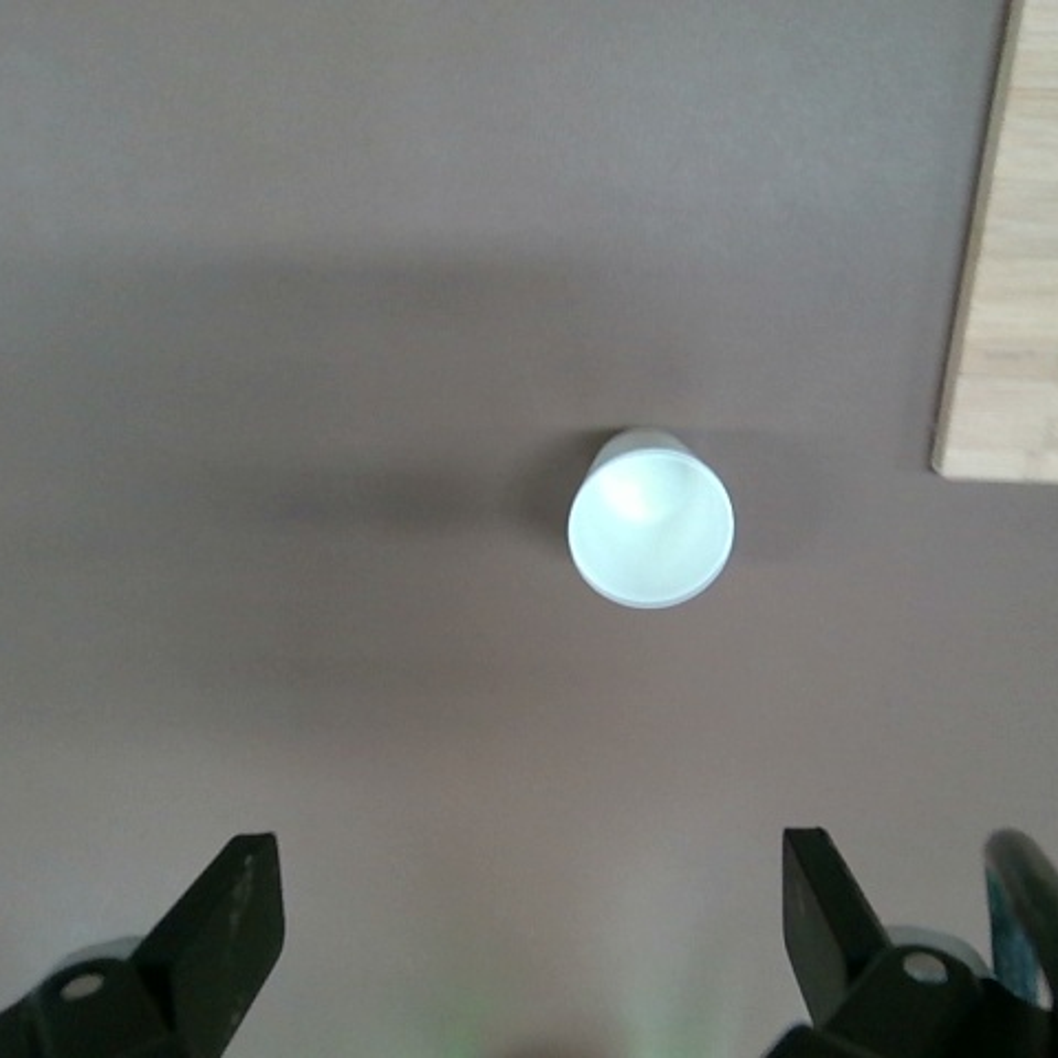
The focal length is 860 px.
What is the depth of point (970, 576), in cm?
48.9
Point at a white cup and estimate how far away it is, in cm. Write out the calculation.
Location: (653, 512)
Endpoints: (580, 488), (726, 561)
Apparent span = √((726 - 580)² + (561 - 488)²) = 163 px
Actual span ≈ 8.3 cm
Depth = focal length × actual span / apparent span = 860 × 8.3 / 163 = 43.8 cm
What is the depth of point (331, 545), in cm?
48.9
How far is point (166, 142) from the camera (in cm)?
41.4
